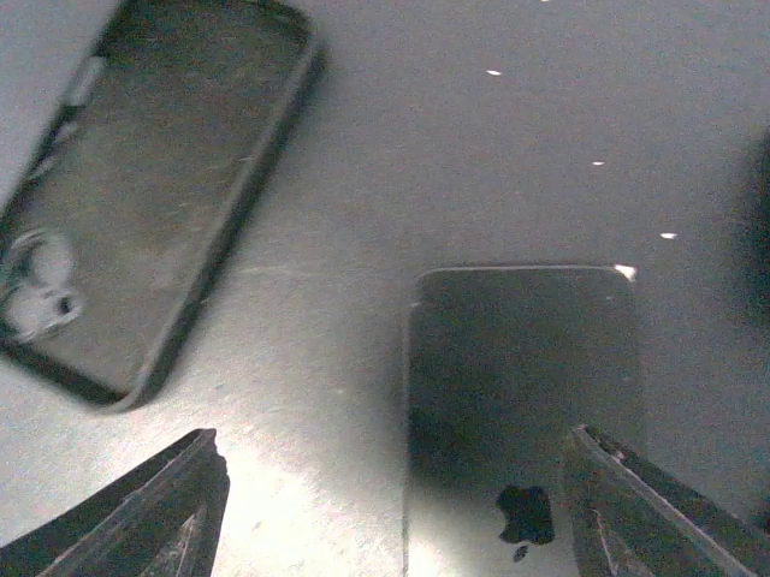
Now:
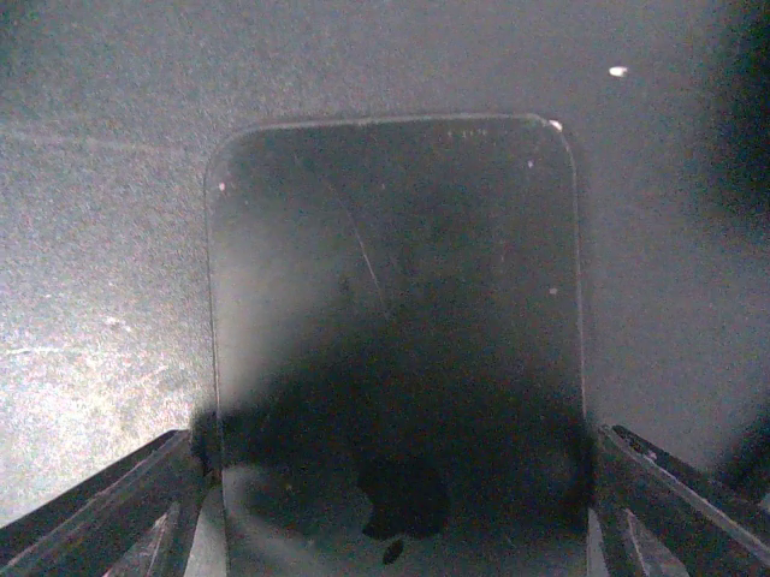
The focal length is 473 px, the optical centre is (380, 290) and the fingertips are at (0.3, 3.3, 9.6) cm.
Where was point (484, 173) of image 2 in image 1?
[579, 302]
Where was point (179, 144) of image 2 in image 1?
[385, 281]
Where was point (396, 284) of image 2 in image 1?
[521, 374]
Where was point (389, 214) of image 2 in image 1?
[517, 329]
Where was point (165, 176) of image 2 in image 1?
[376, 301]
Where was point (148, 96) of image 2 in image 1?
[366, 250]
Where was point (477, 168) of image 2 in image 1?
[574, 299]
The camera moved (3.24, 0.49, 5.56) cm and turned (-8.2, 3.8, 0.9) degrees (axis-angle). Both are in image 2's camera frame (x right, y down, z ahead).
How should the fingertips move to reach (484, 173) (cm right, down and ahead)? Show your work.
Same point in image 1: (579, 302)
Lens distortion: small
Corrected for the turn = (579, 302) rotated by (8.2, -3.8, -0.9) degrees = (544, 232)
Shift in x = 544 − 484 = 60 px
Pixels from centre = 544 − 380 = 164 px
Depth = (focal length × move right − pixels from centre × move ahead) / shift = (473 × 3.24 − 164 × 5.56) / 60 = (1532.52 − 911.84) / 60 = 620.68 / 60 = 10.3 cm
Right of the camera = (x − centre x) × depth / focal length = (484 − 380) × 10.3 / 473 = 2.3 cm
Down from the camera = (y − centre y) × depth / focal length = (173 − 290) × 10.3 / 473 = -2.5 cm
From the fingertips = (right, down, depth) − fingertips = (2.3, -2.5, 10.3) − (0.3, 3.3, 9.6) = (2.0, -5.8, 0.7) cm
If I closed now, would that point be between the fingertips? no
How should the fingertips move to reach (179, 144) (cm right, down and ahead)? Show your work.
Same point in image 1: (385, 281)
Lens distortion: small
Corrected for the turn = (385, 281) rotated by (8.2, -3.8, -0.9) degrees = (353, 213)
Shift in x = 353 − 179 = 174 px
Pixels from centre = 353 − 380 = -27 px
Depth = (focal length × move right − pixels from centre × move ahead) / shift = (473 × 3.24 − (-27) × 5.56) / 174 = (1532.52 − (-150.12)) / 174 = 1682.64 / 174 = 9.7 cm
Right of the camera = (x − centre x) × depth / focal length = (179 − 380) × 9.7 / 473 = -4.1 cm
Down from the camera = (y − centre y) × depth / focal length = (144 − 290) × 9.7 / 473 = -3.0 cm
From the fingertips = (right, down, depth) − fingertips = (-4.1, -3.0, 9.7) − (0.3, 3.3, 9.6) = (-4.4, -6.3, 0.1) cm
If I closed now, would that point be between the fingertips? no
